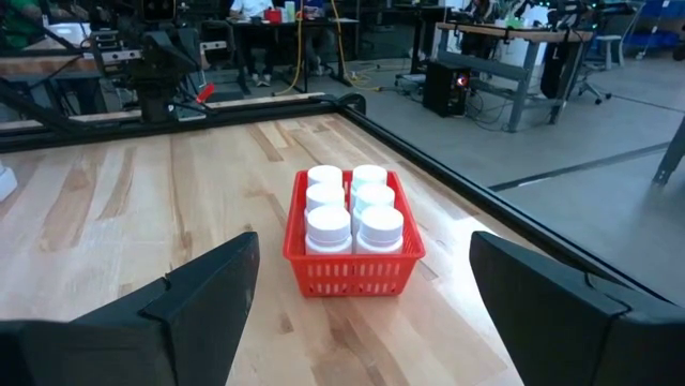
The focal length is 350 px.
The distance from the gripper fingertips to the pill bottle at x=324, y=173 is what (mm)?

248 millimeters

How far apart sideways are the gripper tips and the basket at x=332, y=275, and in what direction (mm)?

Left 18 millimeters

Determine the axial distance between the fingertips and the basket at x=332, y=275. Report lengths in mm.

152 millimeters

